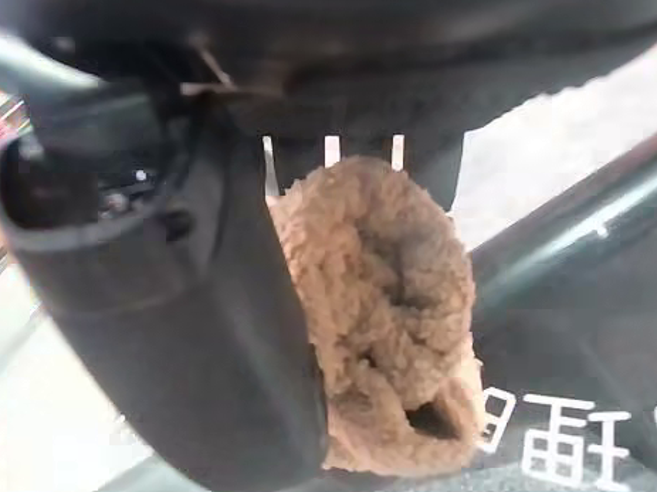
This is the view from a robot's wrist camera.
**Question:** How far would I have to move to get from the spot at 222,420 to the spot at 442,196 in a straight line in mm? Number only.
**Answer:** 74

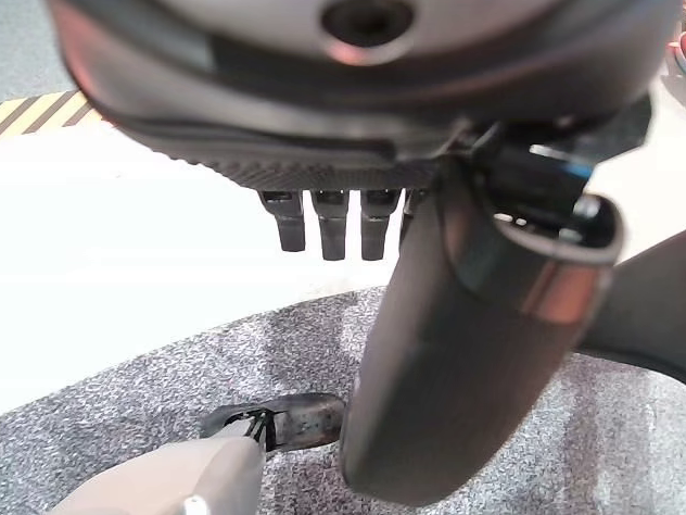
**Question:** How far would I have to move to get from the spot at 556,461 to the spot at 139,439 in a straight line in mm? Number only.
**Answer:** 601

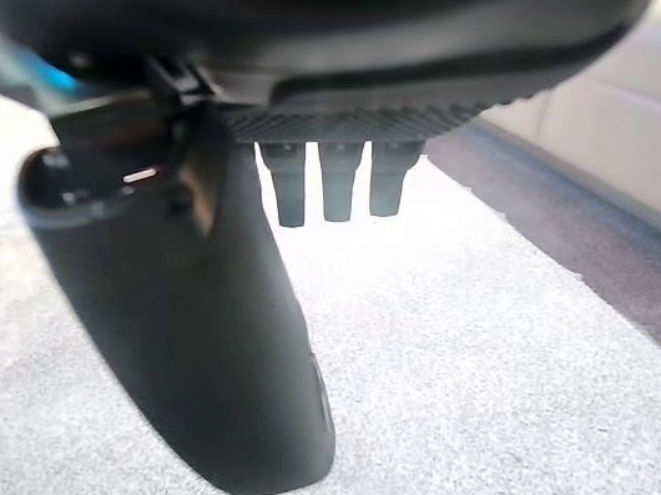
**Question:** How far would I have to move to get from the spot at 252,412 to the spot at 545,425 in a straight line in mm? Number only.
**Answer:** 458

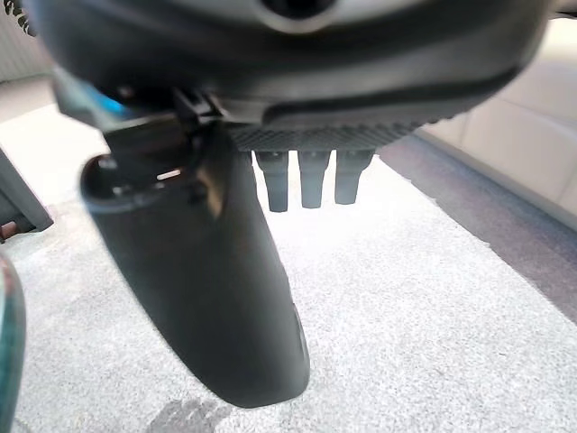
**Question:** How far would I have to move to get from the spot at 465,63 to the spot at 223,364 in a straight line in mm? Number only.
**Answer:** 84

